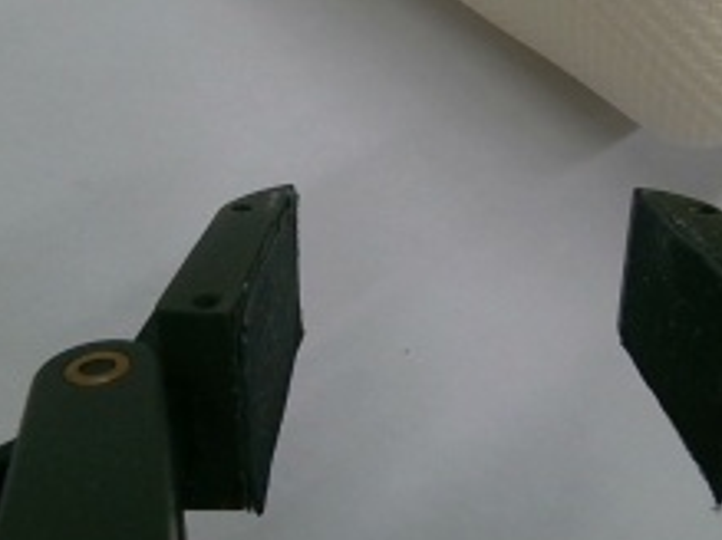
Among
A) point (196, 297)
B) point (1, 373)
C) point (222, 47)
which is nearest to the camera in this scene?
point (196, 297)

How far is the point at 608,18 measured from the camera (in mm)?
163

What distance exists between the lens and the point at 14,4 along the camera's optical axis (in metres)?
0.174

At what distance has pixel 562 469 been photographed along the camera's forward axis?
165 mm

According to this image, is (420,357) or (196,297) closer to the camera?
(196,297)

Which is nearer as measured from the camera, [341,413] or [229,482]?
[229,482]

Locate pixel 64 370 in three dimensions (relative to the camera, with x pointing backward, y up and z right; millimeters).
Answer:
(-74, -10, -30)

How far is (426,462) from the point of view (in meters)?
0.159

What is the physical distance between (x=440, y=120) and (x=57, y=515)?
0.152 meters

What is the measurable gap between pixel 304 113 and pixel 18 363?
0.087 m

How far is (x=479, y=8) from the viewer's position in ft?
0.612

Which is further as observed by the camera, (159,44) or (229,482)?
(159,44)

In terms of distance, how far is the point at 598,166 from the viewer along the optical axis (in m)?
0.197

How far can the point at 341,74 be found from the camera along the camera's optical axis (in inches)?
7.38

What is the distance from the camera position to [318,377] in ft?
0.527

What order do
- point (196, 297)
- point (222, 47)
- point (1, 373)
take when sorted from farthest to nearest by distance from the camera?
point (222, 47)
point (1, 373)
point (196, 297)

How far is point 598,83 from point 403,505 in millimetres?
114

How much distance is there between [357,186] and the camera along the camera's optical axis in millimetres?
178

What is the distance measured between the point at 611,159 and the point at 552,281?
0.144 feet

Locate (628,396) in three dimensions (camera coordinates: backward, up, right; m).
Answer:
(-0.175, -0.031, 0.066)

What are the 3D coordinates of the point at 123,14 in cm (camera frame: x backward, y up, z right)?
(-17.9, 6.4, -5.9)

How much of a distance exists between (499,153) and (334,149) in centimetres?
4.5

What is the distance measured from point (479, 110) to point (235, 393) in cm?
13.7
